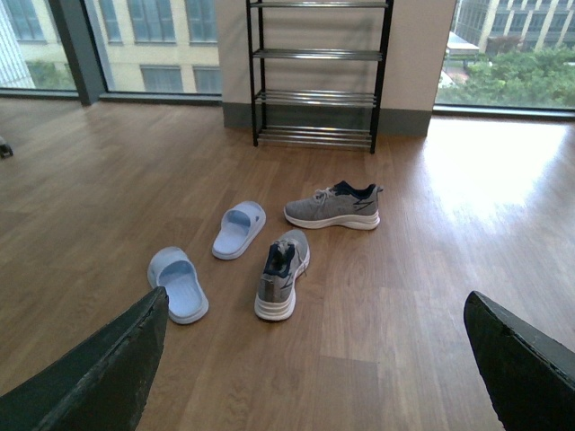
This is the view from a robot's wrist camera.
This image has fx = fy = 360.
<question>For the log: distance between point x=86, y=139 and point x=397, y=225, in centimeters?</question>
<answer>135.5</answer>
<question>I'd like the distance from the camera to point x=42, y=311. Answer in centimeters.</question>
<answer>75.4</answer>
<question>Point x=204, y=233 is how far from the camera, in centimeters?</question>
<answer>98.7</answer>
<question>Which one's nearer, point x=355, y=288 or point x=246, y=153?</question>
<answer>point x=355, y=288</answer>
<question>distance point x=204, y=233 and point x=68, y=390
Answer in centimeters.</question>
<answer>94.3</answer>
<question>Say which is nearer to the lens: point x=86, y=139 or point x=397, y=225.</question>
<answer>point x=397, y=225</answer>
